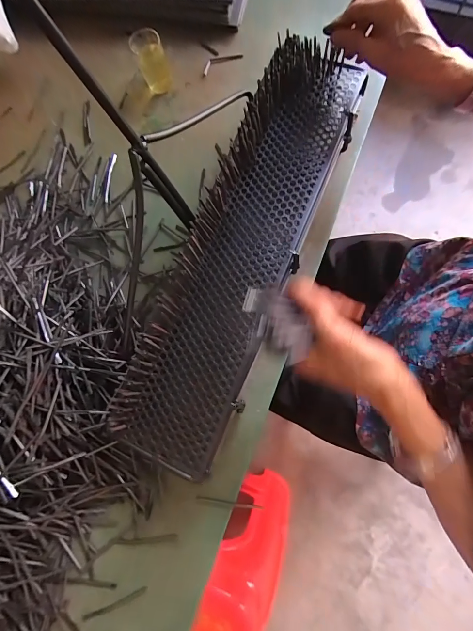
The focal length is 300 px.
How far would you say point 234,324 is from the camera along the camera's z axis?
391 mm

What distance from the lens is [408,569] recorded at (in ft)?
2.967

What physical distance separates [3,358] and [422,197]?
122.9 centimetres

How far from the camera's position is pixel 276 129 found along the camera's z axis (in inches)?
16.93

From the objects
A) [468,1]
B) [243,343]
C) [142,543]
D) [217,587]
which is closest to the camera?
[243,343]

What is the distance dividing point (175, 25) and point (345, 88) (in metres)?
0.374

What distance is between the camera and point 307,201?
1.318ft

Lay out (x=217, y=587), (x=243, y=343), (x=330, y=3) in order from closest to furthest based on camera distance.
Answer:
(x=243, y=343) → (x=217, y=587) → (x=330, y=3)

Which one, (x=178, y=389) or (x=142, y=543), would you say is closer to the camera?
(x=178, y=389)

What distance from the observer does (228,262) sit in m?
0.409

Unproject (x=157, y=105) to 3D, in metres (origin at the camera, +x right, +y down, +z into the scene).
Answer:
(-0.147, -0.396, 0.559)

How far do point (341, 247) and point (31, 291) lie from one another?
49.9 cm

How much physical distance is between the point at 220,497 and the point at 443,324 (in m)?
0.378

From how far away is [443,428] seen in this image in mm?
268

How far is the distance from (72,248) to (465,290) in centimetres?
60.2

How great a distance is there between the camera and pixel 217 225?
42.3cm

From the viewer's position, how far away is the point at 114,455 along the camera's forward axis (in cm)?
45.8

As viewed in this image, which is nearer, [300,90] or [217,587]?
[300,90]

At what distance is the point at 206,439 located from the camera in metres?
0.373

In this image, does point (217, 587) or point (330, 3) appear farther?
point (330, 3)

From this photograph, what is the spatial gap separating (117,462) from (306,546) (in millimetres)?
788

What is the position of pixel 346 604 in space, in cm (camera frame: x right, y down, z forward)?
(33.2, 86.1, 93.5)

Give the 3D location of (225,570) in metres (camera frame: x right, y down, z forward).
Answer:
(-0.019, 0.468, 0.582)
